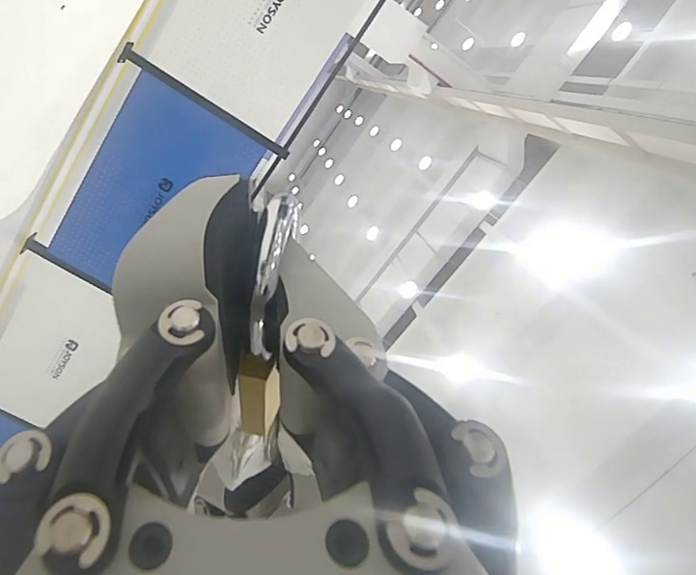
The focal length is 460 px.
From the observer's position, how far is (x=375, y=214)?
8.359 metres

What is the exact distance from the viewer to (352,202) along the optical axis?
8.502 meters

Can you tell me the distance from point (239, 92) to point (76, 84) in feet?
8.423

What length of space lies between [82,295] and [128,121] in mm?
1465

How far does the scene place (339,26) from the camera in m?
2.577

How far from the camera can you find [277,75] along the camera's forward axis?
8.766 feet

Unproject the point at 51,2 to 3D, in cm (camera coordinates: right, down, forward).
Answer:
(-17.6, -17.1, 23.1)

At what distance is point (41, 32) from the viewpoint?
0.793 ft

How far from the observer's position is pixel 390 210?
8272mm

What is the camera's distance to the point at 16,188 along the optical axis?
401mm

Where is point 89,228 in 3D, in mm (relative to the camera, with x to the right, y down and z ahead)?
(-1838, -402, 3026)

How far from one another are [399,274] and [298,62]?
19.969ft

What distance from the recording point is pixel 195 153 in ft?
9.387

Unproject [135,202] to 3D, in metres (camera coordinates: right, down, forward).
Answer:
(-1.458, -0.575, 2.971)

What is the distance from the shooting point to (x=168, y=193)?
297.8cm
